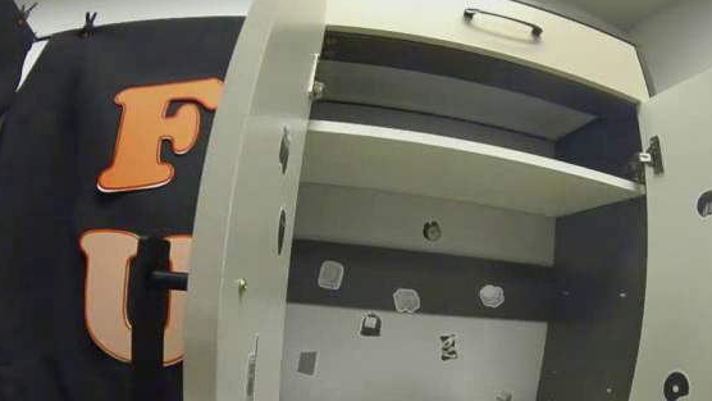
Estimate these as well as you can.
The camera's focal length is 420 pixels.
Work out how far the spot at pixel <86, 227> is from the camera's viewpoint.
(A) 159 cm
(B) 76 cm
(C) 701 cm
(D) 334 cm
(B)
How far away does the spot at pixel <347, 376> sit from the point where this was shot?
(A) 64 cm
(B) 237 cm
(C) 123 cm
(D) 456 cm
(A)
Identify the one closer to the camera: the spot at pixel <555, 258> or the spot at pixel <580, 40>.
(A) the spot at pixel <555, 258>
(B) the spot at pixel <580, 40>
(B)
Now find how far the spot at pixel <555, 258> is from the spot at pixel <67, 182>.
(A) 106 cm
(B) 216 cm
(A)
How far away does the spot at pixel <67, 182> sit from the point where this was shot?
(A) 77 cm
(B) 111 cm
(A)
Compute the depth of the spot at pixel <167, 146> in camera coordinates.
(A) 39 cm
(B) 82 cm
(B)
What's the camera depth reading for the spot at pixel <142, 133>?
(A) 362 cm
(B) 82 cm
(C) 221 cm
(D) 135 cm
(B)
